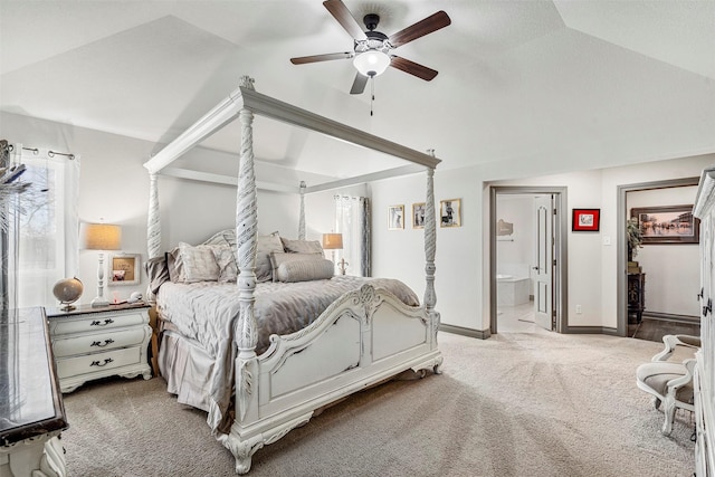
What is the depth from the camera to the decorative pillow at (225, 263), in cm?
343.8
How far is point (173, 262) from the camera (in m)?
3.350
